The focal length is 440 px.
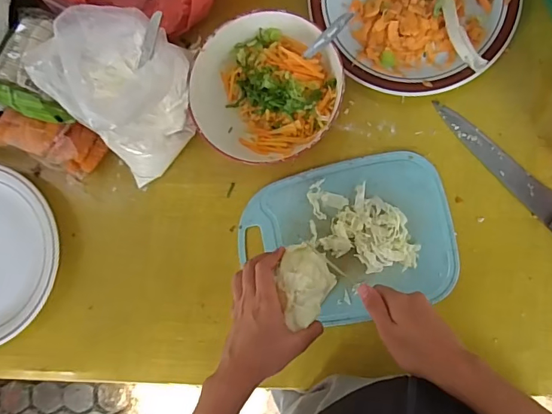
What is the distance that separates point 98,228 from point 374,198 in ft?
1.132

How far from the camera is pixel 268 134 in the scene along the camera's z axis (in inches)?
21.00

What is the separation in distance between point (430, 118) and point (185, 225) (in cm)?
32.4

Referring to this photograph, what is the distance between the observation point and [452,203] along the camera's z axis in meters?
0.486

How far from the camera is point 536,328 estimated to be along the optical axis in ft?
1.445

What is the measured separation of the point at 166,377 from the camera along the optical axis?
568 mm

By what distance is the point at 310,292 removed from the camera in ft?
1.441

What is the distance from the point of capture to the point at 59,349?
1.972 ft

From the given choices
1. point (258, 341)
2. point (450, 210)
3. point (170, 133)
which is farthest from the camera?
point (170, 133)

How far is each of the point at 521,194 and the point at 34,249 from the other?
1.916ft

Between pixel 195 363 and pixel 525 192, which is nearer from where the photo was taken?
pixel 525 192

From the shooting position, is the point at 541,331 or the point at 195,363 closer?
the point at 541,331

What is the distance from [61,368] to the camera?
1.968 feet

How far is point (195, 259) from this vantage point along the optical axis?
1.859ft

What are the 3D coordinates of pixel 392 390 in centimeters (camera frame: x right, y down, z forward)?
(10.3, 16.0, 37.2)

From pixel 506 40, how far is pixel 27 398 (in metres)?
1.662

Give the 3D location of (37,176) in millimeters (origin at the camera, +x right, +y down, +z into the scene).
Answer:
(-286, -38, 633)

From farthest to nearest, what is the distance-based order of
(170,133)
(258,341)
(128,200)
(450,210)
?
(128,200)
(170,133)
(450,210)
(258,341)

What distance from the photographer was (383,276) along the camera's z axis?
494 mm

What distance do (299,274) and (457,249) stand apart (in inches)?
7.17

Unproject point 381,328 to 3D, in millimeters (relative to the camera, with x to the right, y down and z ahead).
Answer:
(98, 110, 389)

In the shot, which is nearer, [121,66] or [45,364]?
[121,66]

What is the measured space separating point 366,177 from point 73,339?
403mm
